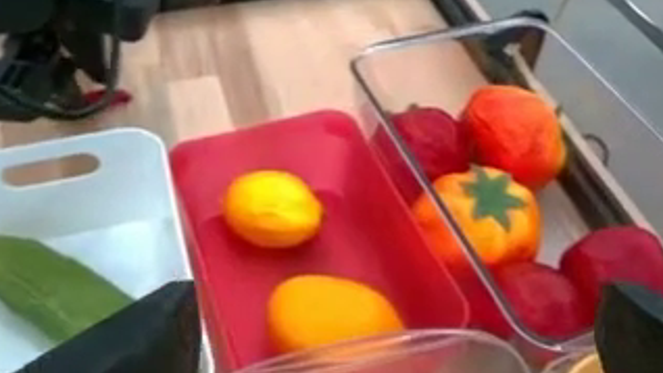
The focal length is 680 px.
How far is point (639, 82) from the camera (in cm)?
198.3
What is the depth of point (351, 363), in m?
0.320
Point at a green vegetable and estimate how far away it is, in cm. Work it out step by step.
Pixel: (46, 286)
Edges: (21, 317), (64, 256)
Apparent span = √((64 - 21)² + (317 - 256)²) = 75 px
True span ≈ 4.1 cm
Distance = focal length · true span / apparent span = 680 · 4.1 / 75 = 37.2 cm
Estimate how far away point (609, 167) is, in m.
0.467
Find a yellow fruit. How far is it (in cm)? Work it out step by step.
Pixel: (274, 207)
Edges: (224, 209), (322, 209)
Apparent span = 322 - 224 = 98 px
True span ≈ 6.4 cm
Distance = focal length · true span / apparent span = 680 · 6.4 / 98 = 44.4 cm
